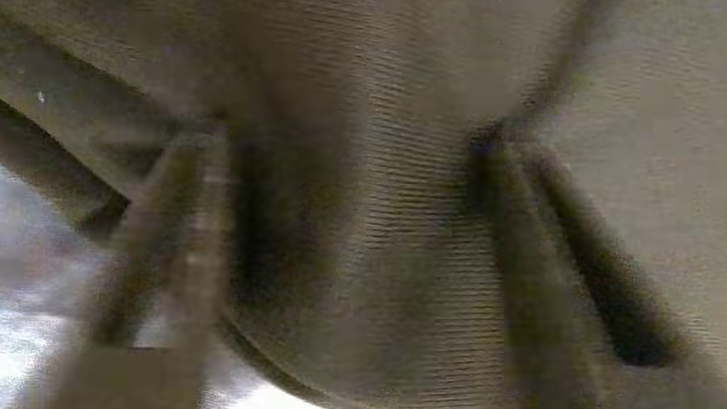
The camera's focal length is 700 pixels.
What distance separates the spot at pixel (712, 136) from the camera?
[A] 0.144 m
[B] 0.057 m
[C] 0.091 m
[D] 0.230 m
A
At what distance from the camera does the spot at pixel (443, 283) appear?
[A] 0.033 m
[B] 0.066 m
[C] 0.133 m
C
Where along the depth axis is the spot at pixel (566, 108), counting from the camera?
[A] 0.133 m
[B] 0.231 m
A
